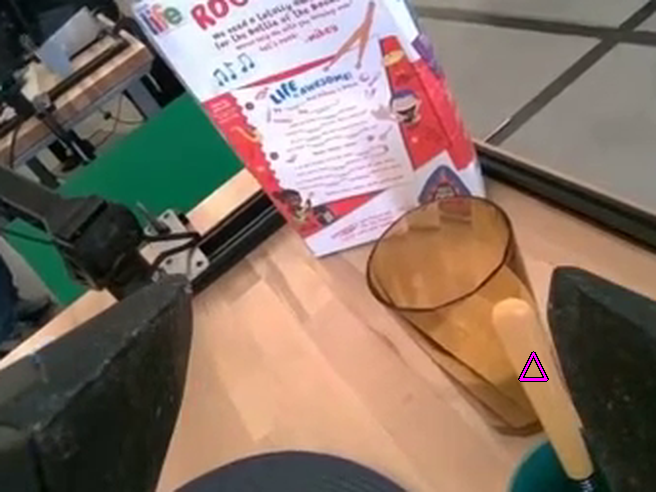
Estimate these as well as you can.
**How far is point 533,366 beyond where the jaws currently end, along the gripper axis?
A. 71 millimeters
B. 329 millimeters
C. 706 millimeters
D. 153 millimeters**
D

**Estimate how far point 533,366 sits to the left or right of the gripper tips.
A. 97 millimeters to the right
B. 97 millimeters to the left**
A

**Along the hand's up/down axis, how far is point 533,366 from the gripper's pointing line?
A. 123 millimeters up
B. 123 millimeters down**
B

